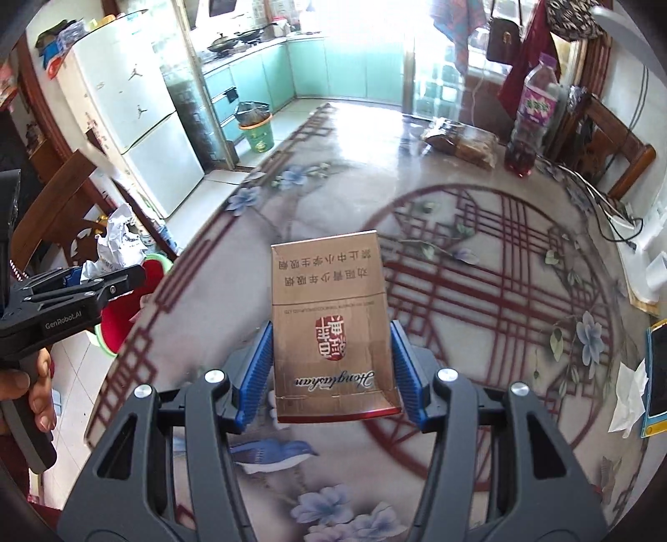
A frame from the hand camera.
How long would a straight line from the brown cigarette pack at 329,316 to pixel 254,141 be?
197.3 cm

What distance separates pixel 191,406 from pixel 398,221?
32.0 cm

Measure pixel 329,91 to pixel 126,252, straight line.
278.9 cm

Please determine how far apart pixel 360,110 and pixel 491,121 are.
62.5 cm

Which lies at a shorter distance from the camera: the brown cigarette pack at 329,316 or pixel 491,121?
The brown cigarette pack at 329,316

Tell which is farther away: pixel 329,91 or pixel 126,252.
Pixel 329,91

What's the camera's distance to pixel 398,221?
33.4 cm

